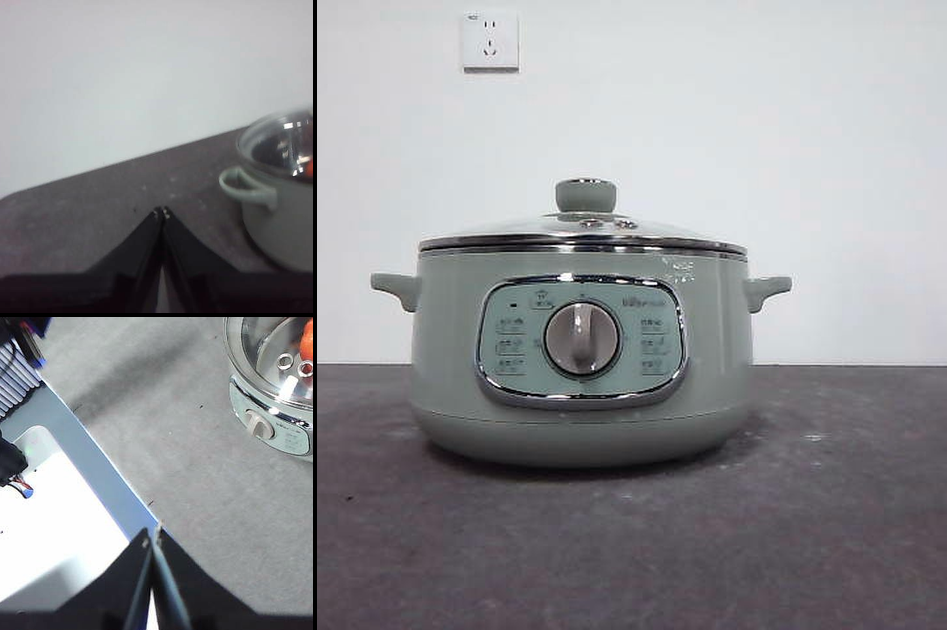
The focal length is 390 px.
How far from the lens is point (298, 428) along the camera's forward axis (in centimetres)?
38.1

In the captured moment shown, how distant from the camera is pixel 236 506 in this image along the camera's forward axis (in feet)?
1.588

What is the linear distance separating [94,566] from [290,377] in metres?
0.345

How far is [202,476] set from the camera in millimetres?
513

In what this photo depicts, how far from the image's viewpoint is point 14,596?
0.533m

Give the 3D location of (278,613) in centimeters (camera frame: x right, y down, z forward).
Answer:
(13.1, 15.0, 42.4)

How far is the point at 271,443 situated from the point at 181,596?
0.379 m

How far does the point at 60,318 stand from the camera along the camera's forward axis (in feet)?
2.386

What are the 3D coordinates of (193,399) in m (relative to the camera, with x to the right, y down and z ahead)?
(0.053, -0.109, 0.564)

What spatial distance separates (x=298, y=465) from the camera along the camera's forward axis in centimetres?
47.7

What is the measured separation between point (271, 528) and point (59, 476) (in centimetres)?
31.3

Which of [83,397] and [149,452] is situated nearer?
[149,452]

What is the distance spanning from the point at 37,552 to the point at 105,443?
0.183m

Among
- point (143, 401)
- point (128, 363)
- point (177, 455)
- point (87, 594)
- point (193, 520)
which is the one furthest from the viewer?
point (128, 363)

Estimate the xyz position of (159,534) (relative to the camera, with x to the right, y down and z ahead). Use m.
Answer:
(0.001, 0.020, 0.127)

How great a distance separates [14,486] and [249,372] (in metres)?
0.390

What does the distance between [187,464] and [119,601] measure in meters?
0.448

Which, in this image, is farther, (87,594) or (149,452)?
(149,452)

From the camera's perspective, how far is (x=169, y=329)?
63.0 cm

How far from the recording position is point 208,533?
1.580 ft

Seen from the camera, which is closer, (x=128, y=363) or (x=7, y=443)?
(x=7, y=443)

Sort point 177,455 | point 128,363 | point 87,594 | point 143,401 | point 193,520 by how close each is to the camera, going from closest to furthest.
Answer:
1. point 87,594
2. point 193,520
3. point 177,455
4. point 143,401
5. point 128,363

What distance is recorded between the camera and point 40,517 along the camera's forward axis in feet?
1.862
